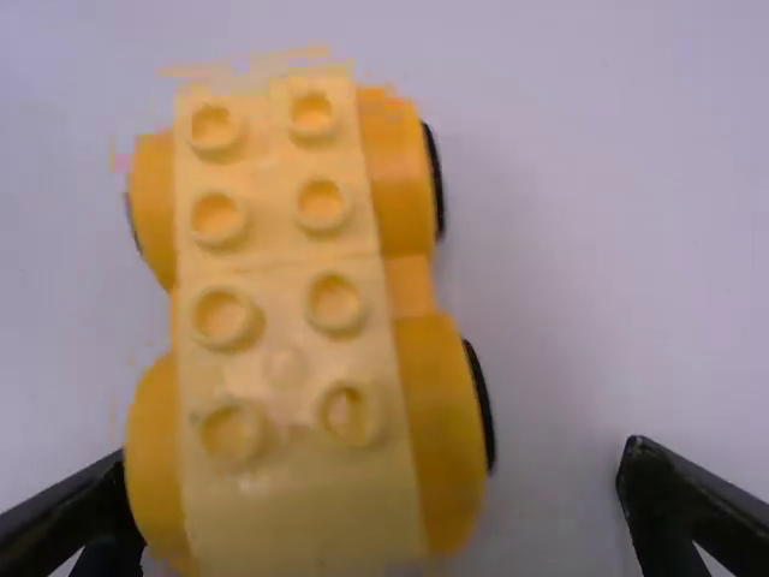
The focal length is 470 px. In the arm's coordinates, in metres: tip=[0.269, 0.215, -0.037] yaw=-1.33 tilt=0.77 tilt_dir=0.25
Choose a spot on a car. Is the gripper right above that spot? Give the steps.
Car: at (281, 325)
Spot straight below the gripper: (389, 466)
Offset right in the picture ≈ -0.014 m
Offset up in the picture ≈ 0.020 m
Picture right, in the arm's axes = (cos(yaw), sin(yaw)) = (cos(-1.33), sin(-1.33)) = (0.238, -0.971)
Picture up, in the arm's axes = (-sin(yaw), cos(yaw)) = (0.971, 0.238)
Move = offset right · picture right + offset up · picture up = -0.014 · (0.238, -0.971) + 0.020 · (0.971, 0.238) = (0.016, 0.018) m
Goal = tip + move = (0.269, 0.215) + (0.016, 0.018) = (0.285, 0.233) m
Length of the move = √(0.016² + 0.018²) = 0.024 m
Lined up (within 0.02 m)? 0.024 ≥ 0.02, so no
